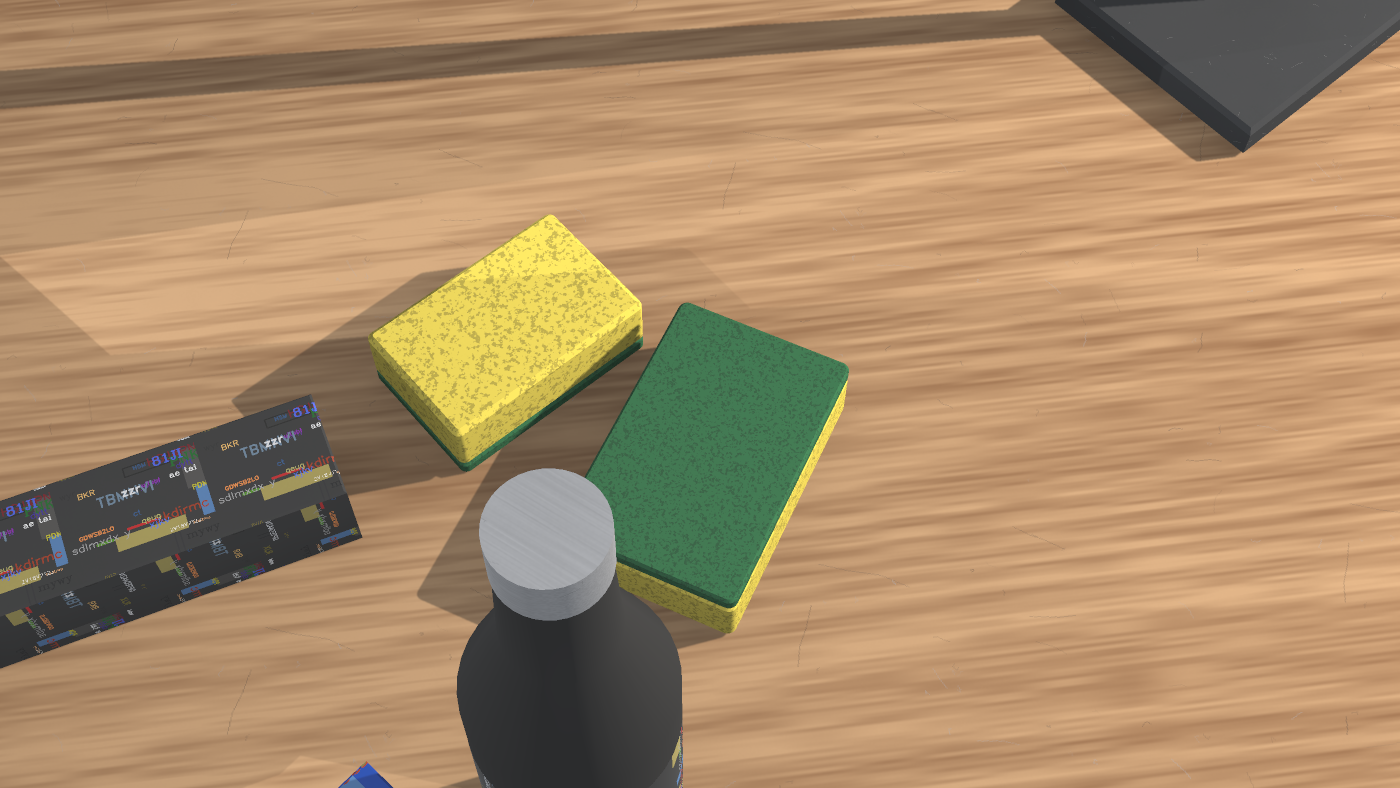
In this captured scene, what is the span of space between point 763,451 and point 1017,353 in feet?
0.39

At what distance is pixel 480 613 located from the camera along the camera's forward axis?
0.65 meters

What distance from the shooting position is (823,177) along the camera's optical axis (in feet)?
2.45

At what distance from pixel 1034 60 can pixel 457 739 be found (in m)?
0.37

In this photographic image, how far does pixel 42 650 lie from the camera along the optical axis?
63.9 cm

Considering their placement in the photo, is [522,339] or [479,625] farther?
[522,339]

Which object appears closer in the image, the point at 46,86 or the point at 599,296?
the point at 599,296

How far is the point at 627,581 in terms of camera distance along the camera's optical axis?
64.5 centimetres

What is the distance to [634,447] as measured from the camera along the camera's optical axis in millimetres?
651

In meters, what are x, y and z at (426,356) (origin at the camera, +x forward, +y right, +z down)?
(0.668, -0.099, -0.014)

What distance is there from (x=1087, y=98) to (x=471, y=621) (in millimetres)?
337

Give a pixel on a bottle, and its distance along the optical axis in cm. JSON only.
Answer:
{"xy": [566, 651], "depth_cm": 43.4}

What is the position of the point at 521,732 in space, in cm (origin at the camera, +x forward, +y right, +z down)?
(46.5, -4.5, 8.5)

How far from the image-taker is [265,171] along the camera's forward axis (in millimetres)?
746

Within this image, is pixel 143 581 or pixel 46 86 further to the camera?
pixel 46 86

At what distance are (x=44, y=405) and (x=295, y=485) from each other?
124 millimetres

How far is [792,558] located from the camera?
66.1 cm

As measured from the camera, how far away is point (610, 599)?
1.412 feet
